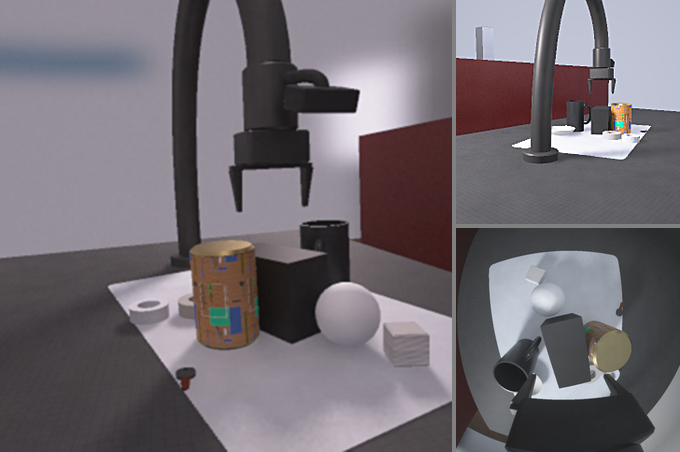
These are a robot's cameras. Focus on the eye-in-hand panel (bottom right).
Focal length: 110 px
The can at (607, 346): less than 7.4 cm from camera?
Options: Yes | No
No
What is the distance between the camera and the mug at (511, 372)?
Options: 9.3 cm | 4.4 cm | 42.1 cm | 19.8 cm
19.8 cm
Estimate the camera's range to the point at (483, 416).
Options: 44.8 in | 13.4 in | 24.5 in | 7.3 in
13.4 in
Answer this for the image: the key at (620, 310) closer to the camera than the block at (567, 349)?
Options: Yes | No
No
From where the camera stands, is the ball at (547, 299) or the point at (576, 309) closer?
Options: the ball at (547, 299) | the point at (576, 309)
the ball at (547, 299)
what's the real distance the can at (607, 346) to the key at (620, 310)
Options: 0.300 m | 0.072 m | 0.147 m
0.147 m
